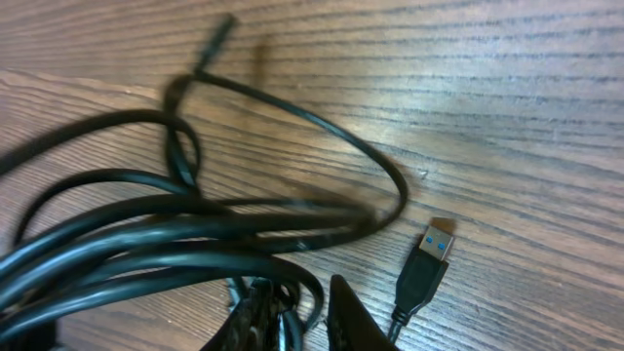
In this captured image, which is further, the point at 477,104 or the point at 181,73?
the point at 181,73

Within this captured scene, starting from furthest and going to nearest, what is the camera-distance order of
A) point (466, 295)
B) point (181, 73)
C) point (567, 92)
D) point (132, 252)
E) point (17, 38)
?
point (17, 38)
point (181, 73)
point (466, 295)
point (567, 92)
point (132, 252)

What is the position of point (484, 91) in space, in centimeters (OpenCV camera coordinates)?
(7.7, -3.6, 13.8)

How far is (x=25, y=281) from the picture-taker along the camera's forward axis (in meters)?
0.069

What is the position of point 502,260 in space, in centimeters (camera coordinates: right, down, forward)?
(8.6, 3.9, 14.0)

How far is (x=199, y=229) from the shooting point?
0.077 meters

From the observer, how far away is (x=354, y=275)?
0.554ft

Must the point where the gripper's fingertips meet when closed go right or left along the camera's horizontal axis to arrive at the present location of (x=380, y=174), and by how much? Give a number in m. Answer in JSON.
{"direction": "right", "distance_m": 0.036}

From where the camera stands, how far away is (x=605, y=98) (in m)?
0.122

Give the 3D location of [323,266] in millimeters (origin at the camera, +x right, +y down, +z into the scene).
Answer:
(8, 51, 175)

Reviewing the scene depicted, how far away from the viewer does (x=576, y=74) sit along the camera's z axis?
125 mm

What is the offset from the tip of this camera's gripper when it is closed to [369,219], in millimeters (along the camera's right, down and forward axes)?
(31, -11, 68)

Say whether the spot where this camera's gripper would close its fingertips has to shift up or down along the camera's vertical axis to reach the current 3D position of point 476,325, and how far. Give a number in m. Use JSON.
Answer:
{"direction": "down", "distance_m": 0.036}

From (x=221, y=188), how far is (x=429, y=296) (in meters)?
0.132

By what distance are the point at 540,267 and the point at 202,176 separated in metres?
0.187

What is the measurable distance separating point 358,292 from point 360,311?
0.346ft

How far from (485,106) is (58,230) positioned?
0.157 m

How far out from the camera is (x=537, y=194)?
13.3cm

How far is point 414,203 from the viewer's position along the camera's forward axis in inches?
6.03

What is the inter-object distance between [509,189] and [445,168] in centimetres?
2.8

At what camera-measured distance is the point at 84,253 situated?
2.76 inches

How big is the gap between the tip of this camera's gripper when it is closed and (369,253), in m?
0.077

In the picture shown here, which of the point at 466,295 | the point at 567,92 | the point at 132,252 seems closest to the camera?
the point at 132,252

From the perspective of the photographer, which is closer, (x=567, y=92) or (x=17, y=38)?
(x=567, y=92)

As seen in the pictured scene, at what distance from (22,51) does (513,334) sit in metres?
0.408

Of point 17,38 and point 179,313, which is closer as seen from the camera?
point 179,313

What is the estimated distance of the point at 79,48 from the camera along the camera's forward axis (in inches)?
9.59
